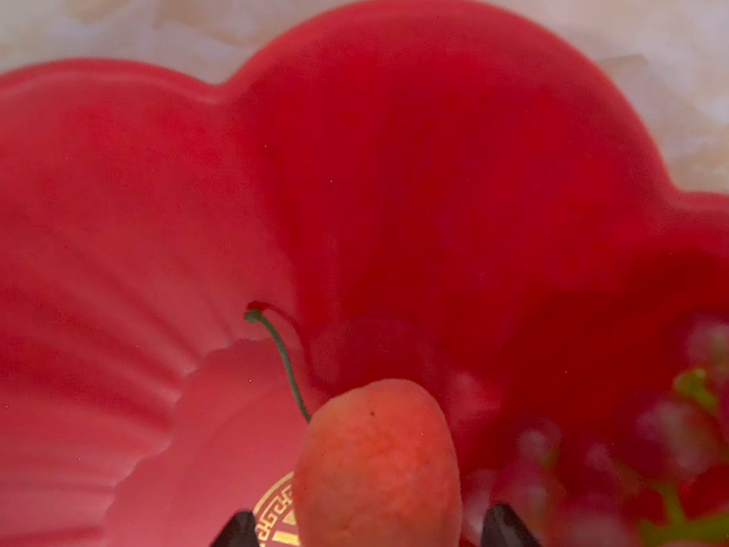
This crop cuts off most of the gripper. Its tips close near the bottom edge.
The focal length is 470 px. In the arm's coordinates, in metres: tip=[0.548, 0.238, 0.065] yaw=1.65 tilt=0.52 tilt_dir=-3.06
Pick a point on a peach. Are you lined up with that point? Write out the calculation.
Peach: pixel (374, 483)
Spot straight below the gripper: (365, 526)
Error right in the image: about 0.002 m
Error up in the image: about 0.008 m
Image right, in the arm's axes = (cos(yaw), sin(yaw)) = (cos(1.65), sin(1.65)) = (-0.079, 0.997)
Image up, in the arm's axes = (-sin(yaw), cos(yaw)) = (-0.997, -0.079)
Move = error right * image right + error up * image up = 0.002 * (-0.079, 0.997) + 0.008 * (-0.997, -0.079) = (-0.008, 0.001) m
Goal = tip + move = (0.548, 0.238) + (-0.008, 0.001) = (0.540, 0.239) m
Length of the move = sqrt((-0.008)^2 + 0.001^2) = 0.008 m
Lined up (within 0.02 m)? 0.008 < 0.02, so yes
